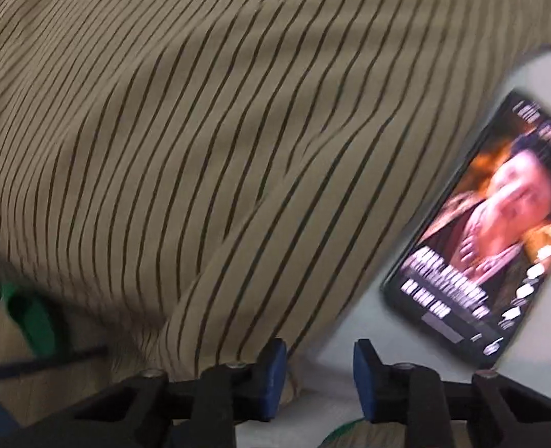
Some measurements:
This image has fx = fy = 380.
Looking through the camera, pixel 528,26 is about 205 millimeters away.
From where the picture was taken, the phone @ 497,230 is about 168 millimeters away.
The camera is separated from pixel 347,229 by 180 millimeters.
